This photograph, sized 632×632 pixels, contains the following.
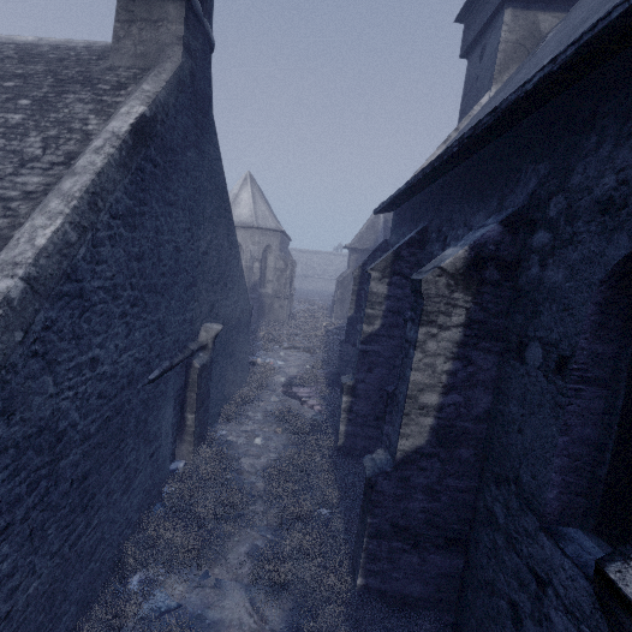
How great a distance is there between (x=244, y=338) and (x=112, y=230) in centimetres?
992

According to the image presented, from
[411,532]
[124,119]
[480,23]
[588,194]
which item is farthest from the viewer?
[480,23]

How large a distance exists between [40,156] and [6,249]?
214 centimetres

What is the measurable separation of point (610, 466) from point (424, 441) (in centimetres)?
209

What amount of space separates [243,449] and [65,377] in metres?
6.84

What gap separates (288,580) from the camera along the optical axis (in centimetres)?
602

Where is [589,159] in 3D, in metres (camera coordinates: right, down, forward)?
(2.61, -1.51, 3.85)

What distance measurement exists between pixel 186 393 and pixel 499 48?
1410 cm

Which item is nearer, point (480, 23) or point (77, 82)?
point (77, 82)

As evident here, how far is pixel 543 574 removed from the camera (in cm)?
384

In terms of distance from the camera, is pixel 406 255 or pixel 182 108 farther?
pixel 406 255

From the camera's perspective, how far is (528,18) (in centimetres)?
1250

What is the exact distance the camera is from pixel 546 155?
15.1ft

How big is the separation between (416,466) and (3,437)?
15.4ft

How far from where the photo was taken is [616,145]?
3517mm

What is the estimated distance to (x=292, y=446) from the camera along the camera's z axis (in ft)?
35.1

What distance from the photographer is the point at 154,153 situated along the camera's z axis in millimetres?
5688

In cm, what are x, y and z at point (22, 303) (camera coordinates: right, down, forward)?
(-254, -11, 317)

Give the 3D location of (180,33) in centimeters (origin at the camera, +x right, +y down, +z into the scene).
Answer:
(-245, -509, 677)

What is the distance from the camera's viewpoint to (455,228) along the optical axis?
7.29m

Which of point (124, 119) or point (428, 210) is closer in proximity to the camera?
point (124, 119)

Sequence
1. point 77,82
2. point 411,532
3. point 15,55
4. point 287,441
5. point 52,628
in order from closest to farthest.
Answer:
1. point 52,628
2. point 411,532
3. point 77,82
4. point 15,55
5. point 287,441

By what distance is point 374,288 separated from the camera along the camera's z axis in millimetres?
9362
